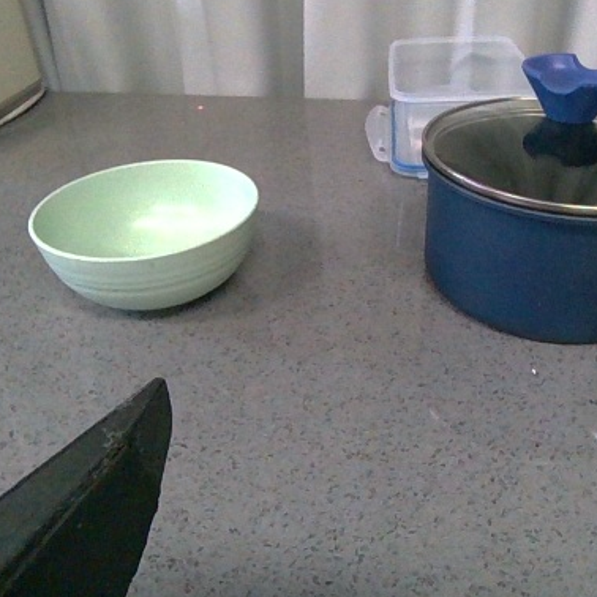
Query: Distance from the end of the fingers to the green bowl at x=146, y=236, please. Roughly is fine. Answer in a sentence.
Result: The separation between the fingertips and the green bowl at x=146, y=236 measures 37 cm.
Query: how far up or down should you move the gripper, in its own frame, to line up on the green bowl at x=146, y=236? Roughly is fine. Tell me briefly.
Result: You'd move 14 cm down.
